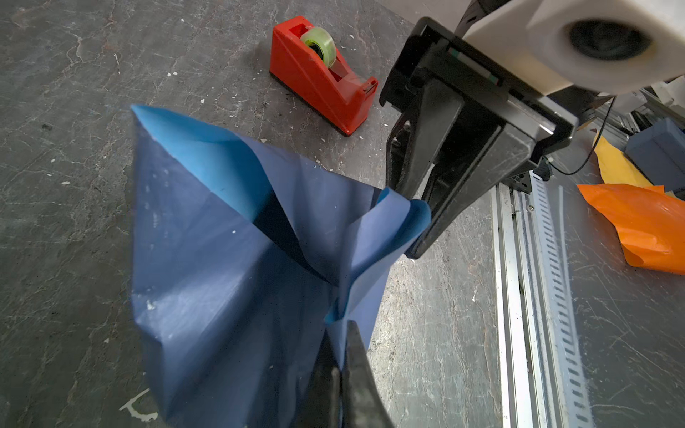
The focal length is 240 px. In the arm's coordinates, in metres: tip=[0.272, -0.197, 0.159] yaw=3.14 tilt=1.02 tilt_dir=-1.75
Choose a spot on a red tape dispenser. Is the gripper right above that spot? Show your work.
Red tape dispenser: at (310, 66)
Going straight down, the gripper lands at: (298, 347)
Gap right in the picture ≈ -0.017 m, after correcting for the viewing angle (in raw pixels, the point is right of the landing spot)
Gap up in the picture ≈ 0.299 m
Picture right, in the arm's axes = (cos(yaw), sin(yaw)) = (cos(3.14), sin(3.14)) = (-1.000, 0.002)
Picture up, in the arm's axes = (-sin(yaw), cos(yaw)) = (-0.002, -1.000)
Move = gap right · picture right + gap up · picture up = -0.017 · (-1.000, 0.002) + 0.299 · (-0.002, -1.000) = (0.016, -0.299) m
Goal = tip + move = (0.272, -0.197) + (0.016, -0.299) = (0.288, -0.496) m
Length of the move = √(0.016² + (-0.299)²) = 0.299 m
Lined up (within 0.02 m)? 0.299 ≥ 0.02, so no
